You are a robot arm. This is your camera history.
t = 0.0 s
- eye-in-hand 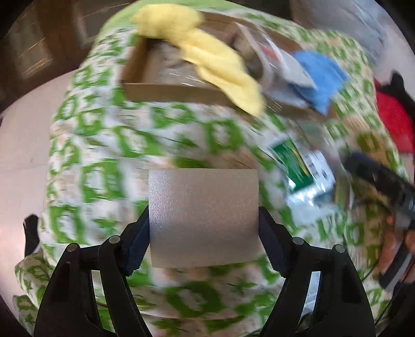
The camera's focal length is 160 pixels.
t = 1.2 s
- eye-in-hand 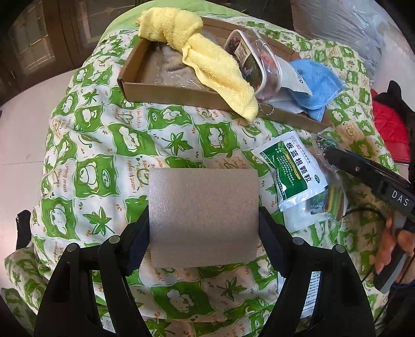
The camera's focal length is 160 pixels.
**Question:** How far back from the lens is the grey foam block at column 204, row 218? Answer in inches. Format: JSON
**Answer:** {"estimate_in": 3.8}

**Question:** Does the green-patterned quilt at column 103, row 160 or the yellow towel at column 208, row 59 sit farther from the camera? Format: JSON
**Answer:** {"estimate": "yellow towel"}

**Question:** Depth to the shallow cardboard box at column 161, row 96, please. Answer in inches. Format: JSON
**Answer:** {"estimate_in": 6.0}

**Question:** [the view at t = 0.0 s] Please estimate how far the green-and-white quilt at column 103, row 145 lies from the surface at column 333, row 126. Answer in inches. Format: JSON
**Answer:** {"estimate_in": 13.3}

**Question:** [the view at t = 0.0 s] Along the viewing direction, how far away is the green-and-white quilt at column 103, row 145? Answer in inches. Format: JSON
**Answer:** {"estimate_in": 5.0}

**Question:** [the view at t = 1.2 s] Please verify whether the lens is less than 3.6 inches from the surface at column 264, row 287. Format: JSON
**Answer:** {"estimate": false}

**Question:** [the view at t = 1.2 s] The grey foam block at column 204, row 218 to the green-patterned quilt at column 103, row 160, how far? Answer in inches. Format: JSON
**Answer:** {"estimate_in": 3.8}

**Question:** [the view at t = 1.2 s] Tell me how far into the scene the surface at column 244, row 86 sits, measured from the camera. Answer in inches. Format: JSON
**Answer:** {"estimate_in": 5.4}

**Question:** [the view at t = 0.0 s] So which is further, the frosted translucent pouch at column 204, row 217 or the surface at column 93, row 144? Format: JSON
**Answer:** {"estimate": "surface at column 93, row 144"}

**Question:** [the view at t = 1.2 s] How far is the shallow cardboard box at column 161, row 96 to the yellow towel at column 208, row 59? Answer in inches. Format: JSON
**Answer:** {"estimate_in": 2.6}

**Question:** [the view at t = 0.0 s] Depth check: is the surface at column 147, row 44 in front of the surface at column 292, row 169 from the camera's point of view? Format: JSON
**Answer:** {"estimate": false}

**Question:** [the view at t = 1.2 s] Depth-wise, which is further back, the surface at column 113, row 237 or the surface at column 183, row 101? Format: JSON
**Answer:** {"estimate": "surface at column 183, row 101"}

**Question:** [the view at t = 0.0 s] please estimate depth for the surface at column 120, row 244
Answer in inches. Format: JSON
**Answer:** {"estimate_in": 2.6}

